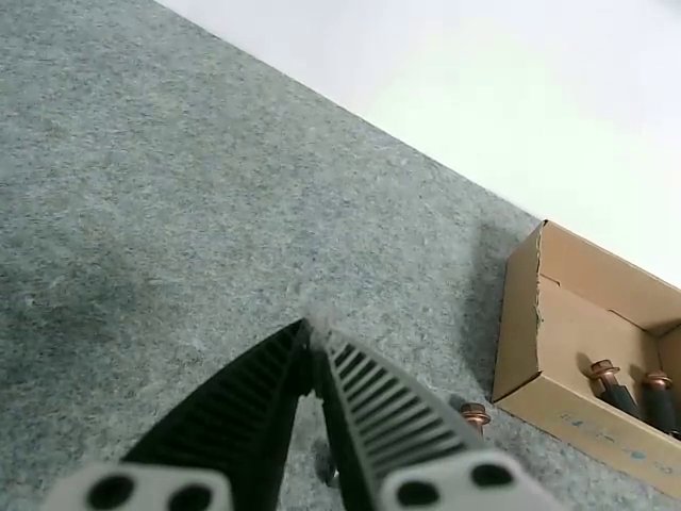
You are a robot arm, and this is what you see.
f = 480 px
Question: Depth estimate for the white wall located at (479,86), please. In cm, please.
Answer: roughly 41.8 cm

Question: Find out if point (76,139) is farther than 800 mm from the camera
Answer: no

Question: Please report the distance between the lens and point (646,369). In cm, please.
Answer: roughly 38.8 cm

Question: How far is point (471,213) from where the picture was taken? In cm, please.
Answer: roughly 43.9 cm

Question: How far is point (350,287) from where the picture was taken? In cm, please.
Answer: roughly 33.7 cm

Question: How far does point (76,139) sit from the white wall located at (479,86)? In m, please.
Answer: roughly 0.322 m

